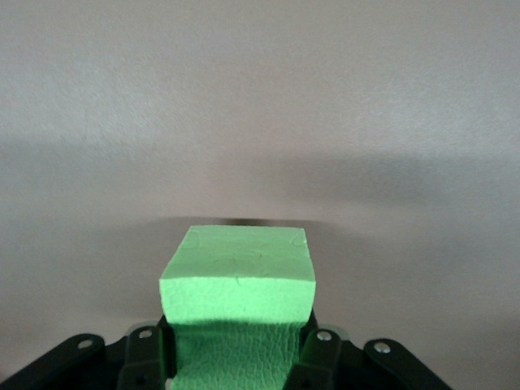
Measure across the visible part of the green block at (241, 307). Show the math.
Physical span ≈ 5.5 cm
Edge pixels: (163, 307), (311, 307)
Span in the image = 311 − 163 = 148 px
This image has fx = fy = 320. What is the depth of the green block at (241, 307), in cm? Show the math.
Distance from the camera = focal length × physical span ÷ span in the image = 320 × 5.5 ÷ 148 = 11.9 cm
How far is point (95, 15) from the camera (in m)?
0.18
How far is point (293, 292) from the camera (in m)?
0.12
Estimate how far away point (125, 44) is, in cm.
18.6
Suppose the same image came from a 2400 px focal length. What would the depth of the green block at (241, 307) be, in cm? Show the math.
Distance from the camera = focal length × physical span ÷ span in the image = 2400 × 5.5 ÷ 148 = 89.2 cm
